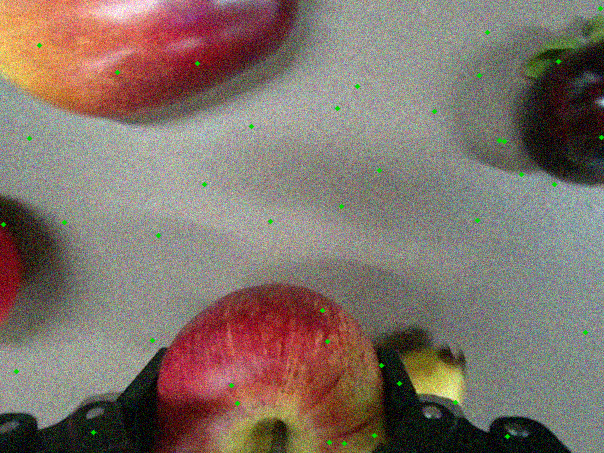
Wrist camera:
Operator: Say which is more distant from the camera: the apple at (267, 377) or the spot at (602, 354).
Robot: The spot at (602, 354)
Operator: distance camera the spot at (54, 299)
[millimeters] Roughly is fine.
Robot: 216 millimeters
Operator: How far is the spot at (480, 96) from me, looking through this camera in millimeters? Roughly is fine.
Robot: 194 millimeters
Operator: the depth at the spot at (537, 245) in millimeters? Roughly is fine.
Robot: 208 millimeters
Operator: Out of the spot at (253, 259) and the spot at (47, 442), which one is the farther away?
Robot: The spot at (253, 259)
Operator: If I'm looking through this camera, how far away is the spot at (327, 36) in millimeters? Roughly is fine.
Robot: 190 millimeters
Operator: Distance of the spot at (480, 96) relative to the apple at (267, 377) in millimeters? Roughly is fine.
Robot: 159 millimeters
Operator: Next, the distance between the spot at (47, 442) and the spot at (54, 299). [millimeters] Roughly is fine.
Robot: 128 millimeters
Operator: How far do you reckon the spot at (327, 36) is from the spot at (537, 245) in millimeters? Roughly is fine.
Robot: 144 millimeters
